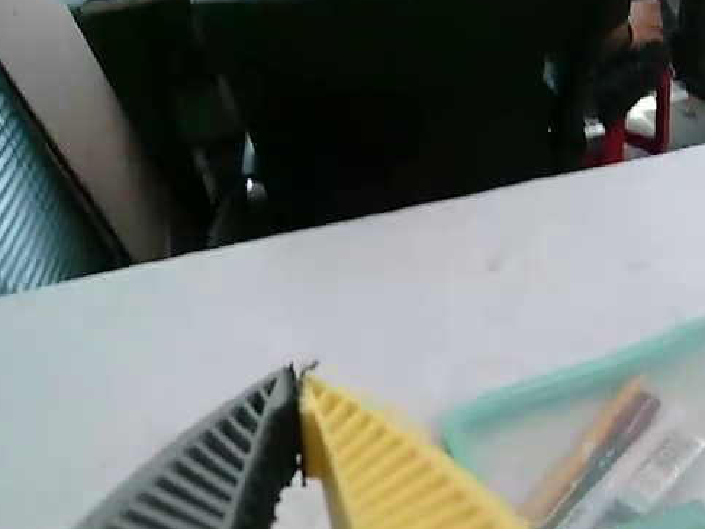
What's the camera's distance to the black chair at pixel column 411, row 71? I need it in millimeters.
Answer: About 715mm.
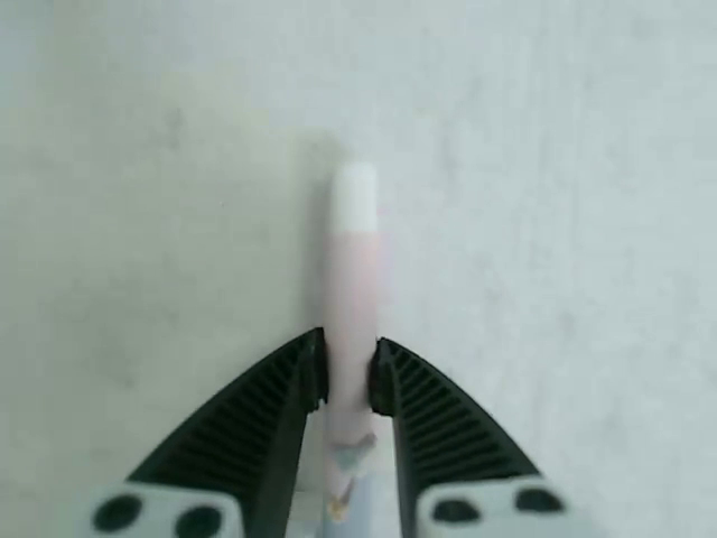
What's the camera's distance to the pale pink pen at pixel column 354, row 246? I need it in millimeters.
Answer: About 133mm.
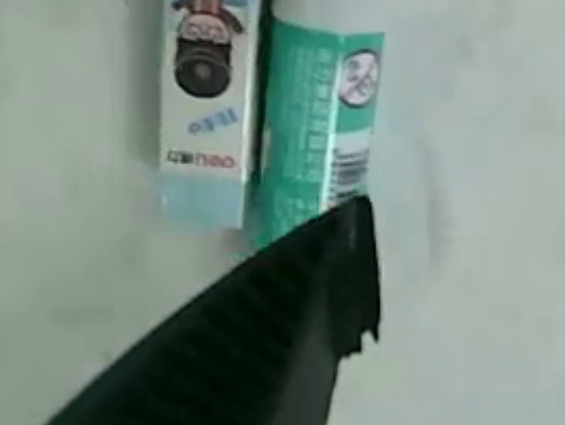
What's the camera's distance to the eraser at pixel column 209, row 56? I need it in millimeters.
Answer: About 167mm.
